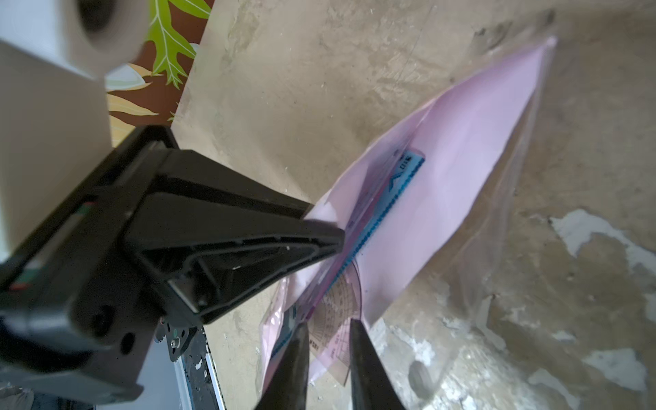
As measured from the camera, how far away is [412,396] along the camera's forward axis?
0.430 ft

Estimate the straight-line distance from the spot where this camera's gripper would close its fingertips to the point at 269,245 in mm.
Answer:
42

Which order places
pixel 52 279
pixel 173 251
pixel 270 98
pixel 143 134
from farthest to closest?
pixel 270 98 > pixel 143 134 > pixel 173 251 > pixel 52 279

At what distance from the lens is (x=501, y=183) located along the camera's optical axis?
11.6cm

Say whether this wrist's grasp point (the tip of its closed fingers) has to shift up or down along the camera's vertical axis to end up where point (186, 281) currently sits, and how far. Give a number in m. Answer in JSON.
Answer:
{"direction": "up", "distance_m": 0.021}

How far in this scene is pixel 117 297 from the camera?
6.9 centimetres

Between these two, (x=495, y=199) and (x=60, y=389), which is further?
(x=495, y=199)

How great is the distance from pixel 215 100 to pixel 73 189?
0.301 m

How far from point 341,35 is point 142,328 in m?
0.223

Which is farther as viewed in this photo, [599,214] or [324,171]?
[324,171]

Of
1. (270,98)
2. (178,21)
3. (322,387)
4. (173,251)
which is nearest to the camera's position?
(173,251)

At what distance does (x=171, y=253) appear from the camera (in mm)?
83

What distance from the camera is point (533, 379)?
10.1 centimetres

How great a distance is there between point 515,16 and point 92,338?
0.211 m

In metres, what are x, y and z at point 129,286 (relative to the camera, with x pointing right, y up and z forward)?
(-0.063, -0.024, 0.074)

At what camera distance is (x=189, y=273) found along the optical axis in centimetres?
9.5

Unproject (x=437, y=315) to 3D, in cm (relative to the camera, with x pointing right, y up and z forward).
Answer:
(6.2, -5.8, 12.7)

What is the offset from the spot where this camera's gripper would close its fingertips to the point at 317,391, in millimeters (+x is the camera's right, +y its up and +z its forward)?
(-7, -80, 77)

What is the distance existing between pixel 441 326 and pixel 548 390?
0.144ft

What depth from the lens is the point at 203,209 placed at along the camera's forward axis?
0.280 feet

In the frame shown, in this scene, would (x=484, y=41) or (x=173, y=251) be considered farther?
(x=484, y=41)

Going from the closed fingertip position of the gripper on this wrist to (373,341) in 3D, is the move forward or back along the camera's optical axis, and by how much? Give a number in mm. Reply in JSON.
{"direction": "forward", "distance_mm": 54}

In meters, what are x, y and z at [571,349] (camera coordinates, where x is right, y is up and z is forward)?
(0.101, -0.056, 0.095)

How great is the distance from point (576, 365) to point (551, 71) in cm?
12.0

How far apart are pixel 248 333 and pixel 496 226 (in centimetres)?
23.1

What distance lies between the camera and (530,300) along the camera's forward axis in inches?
4.11

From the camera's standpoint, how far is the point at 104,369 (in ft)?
0.234
